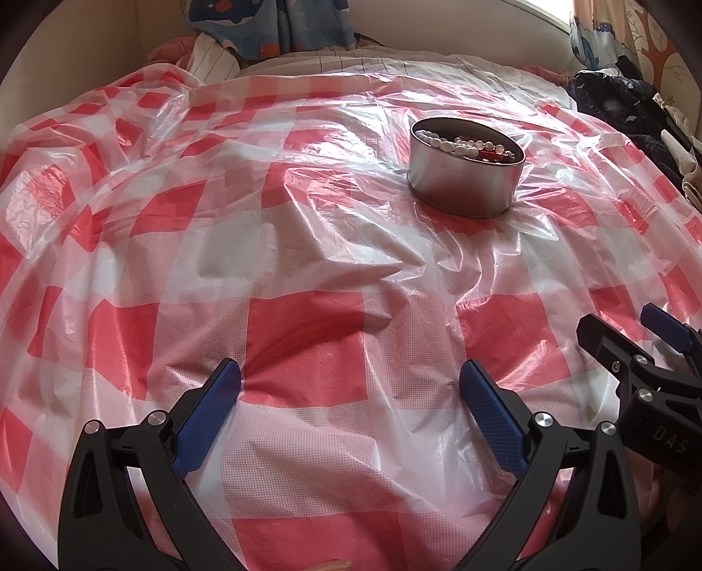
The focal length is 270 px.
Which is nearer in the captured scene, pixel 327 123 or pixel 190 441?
pixel 190 441

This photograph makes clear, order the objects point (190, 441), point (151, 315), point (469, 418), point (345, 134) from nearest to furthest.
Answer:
point (190, 441), point (469, 418), point (151, 315), point (345, 134)

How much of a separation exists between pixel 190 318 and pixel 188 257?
43 mm

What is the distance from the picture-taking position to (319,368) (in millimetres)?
103

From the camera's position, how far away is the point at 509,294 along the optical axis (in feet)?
0.437

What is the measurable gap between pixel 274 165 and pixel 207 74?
0.570 m

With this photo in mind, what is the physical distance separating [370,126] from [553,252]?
0.730 ft

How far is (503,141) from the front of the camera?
0.623 ft

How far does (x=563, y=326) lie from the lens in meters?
0.118

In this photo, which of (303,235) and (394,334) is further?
(303,235)

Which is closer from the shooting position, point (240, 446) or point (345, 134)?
point (240, 446)

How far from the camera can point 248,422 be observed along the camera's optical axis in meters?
0.088

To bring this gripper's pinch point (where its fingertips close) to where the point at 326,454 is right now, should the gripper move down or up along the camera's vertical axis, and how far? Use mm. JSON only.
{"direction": "down", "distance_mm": 23}

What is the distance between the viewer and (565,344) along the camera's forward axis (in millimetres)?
111

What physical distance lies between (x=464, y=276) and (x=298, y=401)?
10.8 centimetres

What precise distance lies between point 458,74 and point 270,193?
74.1 centimetres

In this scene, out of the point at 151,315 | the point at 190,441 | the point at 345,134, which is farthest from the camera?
the point at 345,134

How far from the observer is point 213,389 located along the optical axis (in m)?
0.083

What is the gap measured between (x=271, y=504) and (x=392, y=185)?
0.208 m

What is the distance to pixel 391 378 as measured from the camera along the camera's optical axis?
10.2 centimetres

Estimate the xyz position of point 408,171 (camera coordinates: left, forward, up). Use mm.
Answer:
(-48, 203, 93)

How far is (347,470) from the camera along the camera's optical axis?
0.251 feet

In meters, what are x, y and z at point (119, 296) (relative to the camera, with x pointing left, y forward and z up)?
(0.146, 0.127, -0.006)

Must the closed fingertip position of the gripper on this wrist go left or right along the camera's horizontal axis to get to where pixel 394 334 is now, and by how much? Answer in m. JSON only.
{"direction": "right", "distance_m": 0.019}

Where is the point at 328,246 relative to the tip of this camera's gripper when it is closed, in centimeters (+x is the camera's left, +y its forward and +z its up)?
(1.0, 0.0, 5.4)

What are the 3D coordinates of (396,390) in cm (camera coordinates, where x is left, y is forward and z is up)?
(-1.9, 10.0, -4.1)

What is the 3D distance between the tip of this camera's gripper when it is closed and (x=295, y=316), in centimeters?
3.7
